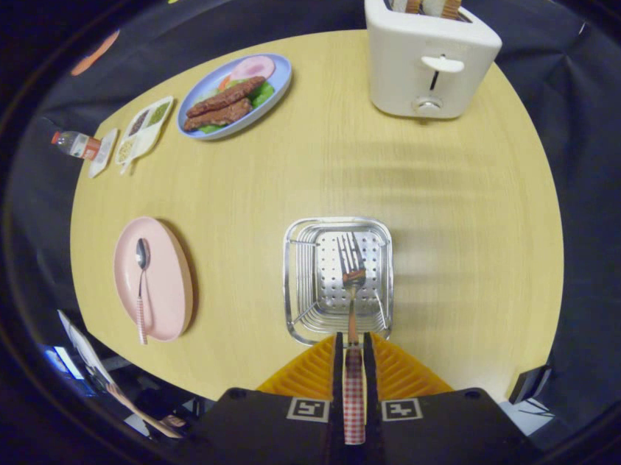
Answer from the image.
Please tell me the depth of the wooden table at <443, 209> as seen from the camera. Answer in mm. 235mm
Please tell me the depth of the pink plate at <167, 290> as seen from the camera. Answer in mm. 308mm
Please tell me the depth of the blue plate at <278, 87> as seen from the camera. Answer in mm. 288mm
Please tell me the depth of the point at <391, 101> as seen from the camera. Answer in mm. 220mm
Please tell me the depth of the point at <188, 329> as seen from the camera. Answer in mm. 307mm
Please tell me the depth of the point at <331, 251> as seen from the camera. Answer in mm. 250mm
